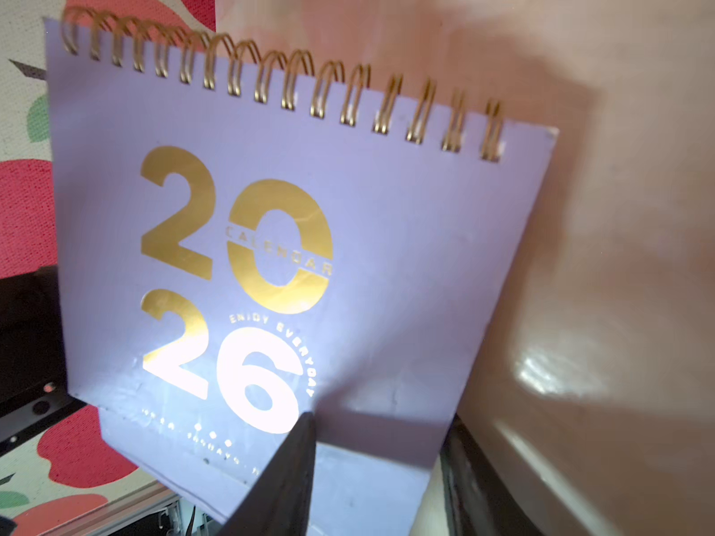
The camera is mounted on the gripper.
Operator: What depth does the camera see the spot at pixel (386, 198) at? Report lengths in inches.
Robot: 2.7
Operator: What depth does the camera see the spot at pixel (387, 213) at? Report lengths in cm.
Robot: 6.9
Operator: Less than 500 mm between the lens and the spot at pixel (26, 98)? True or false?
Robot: True
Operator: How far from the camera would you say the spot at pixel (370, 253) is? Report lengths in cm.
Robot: 7.3
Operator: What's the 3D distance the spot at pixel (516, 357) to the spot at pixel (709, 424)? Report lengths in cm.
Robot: 3.5
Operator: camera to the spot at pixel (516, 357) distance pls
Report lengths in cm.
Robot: 7.9
